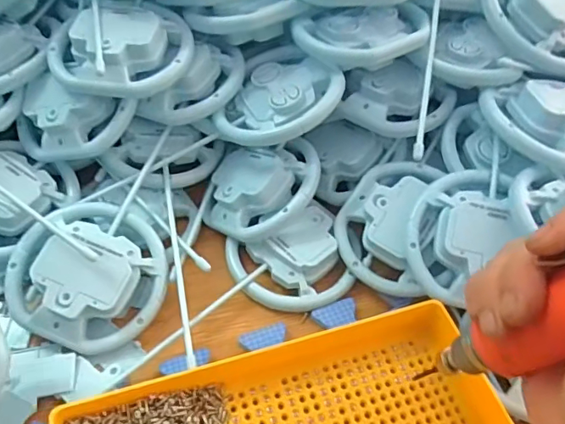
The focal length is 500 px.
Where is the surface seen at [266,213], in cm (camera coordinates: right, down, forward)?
(-1.2, 0.1, 38.3)

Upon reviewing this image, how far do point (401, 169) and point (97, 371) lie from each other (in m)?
0.264

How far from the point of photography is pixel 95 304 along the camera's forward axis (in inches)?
12.73

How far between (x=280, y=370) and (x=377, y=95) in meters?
0.219

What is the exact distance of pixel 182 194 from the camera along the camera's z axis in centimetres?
42.1

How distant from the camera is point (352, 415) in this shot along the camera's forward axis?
11.99 inches

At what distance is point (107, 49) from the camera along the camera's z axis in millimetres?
351

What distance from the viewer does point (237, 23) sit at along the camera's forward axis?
39.3cm

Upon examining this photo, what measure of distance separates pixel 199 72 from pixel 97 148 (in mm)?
98

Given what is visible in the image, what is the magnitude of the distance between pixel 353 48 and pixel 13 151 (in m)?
0.275

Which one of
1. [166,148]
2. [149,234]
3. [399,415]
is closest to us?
[399,415]

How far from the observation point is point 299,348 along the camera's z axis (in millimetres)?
333

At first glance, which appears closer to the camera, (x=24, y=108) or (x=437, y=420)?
(x=437, y=420)

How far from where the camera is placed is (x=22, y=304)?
0.336 m

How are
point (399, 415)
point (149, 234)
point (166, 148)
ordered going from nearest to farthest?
point (399, 415) < point (149, 234) < point (166, 148)

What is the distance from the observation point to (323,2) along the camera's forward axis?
1.247 ft

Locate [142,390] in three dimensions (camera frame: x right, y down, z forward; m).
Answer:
(-0.081, 0.104, 0.290)

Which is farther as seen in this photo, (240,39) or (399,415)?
(240,39)

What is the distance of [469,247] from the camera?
0.324 metres

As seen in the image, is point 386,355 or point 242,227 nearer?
point 386,355

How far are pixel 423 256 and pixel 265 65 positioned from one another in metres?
0.195

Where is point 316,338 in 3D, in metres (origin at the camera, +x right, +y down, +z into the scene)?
(0.023, 0.086, 0.338)

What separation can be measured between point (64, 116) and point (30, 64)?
56 millimetres
